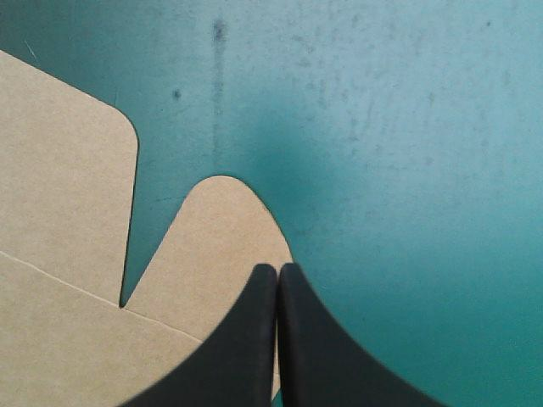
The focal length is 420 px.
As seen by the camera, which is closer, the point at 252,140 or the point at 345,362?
the point at 345,362

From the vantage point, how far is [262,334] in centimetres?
8.2

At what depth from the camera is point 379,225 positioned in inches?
8.83

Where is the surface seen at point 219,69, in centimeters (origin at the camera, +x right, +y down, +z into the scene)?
(-2.6, -5.7, 21.1)

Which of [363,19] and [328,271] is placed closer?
[363,19]

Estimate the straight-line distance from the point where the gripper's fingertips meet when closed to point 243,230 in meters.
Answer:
0.106

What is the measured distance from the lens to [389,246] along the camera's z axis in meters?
0.226

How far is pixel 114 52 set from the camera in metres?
0.211

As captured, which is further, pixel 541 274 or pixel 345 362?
pixel 541 274

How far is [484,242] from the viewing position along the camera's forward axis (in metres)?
0.225

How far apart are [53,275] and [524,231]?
25.5 cm

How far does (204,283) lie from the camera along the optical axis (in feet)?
0.764

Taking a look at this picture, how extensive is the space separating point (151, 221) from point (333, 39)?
133mm

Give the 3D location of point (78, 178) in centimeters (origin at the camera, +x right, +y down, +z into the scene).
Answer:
(-10.1, -0.3, 22.3)

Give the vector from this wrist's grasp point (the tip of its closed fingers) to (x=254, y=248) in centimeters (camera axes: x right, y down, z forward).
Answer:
(-1.0, 0.3, 10.6)

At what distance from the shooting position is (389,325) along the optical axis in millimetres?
235

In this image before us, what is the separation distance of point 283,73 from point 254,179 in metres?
0.056

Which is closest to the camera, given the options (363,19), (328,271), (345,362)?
(345,362)

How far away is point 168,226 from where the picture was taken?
0.227m

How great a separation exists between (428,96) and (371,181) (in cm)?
5.1

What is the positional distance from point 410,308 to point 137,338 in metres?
0.154

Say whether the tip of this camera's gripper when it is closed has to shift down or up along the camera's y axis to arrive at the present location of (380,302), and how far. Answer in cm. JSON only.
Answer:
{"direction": "down", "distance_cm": 3.3}

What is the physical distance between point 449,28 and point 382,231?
0.106 m

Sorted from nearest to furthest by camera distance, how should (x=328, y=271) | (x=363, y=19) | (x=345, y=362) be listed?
(x=345, y=362)
(x=363, y=19)
(x=328, y=271)

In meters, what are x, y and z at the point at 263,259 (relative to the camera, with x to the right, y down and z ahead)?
(-0.004, 0.042, 0.229)

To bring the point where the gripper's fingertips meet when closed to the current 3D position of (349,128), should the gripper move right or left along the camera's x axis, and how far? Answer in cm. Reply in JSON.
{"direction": "right", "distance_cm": 3.9}

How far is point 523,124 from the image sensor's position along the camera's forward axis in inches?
8.37
